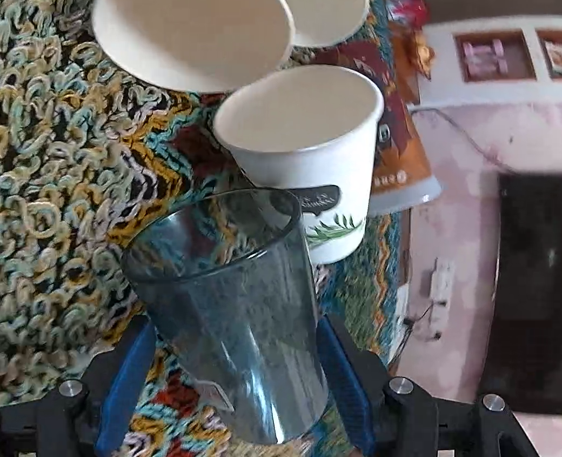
Q: Report the depth value at the point at (x=449, y=396).
a. 72 cm
b. 143 cm
A: b
Q: which is deeper the point at (x=420, y=211) or the point at (x=487, y=361)
a. the point at (x=487, y=361)
b. the point at (x=420, y=211)
A: b
Q: Along the viewing direction, how far away is the point at (x=476, y=73)?
a. 138 cm
b. 72 cm
A: a
Q: Looking at this photo, is the point at (x=368, y=412) farther from the camera than the point at (x=423, y=273)?
a. Yes
b. No
A: b
Q: How far off is the point at (x=472, y=343) from whoever took this picture?
a. 141 cm
b. 297 cm
A: a
Q: How far is it from the point at (x=449, y=396) over to the point at (x=487, y=361)?
a. 29 cm
b. 19 cm
A: a
Q: What's the spatial distance between the point at (x=368, y=412) and the point at (x=420, y=211)?
a. 172 cm
b. 96 cm
A: a
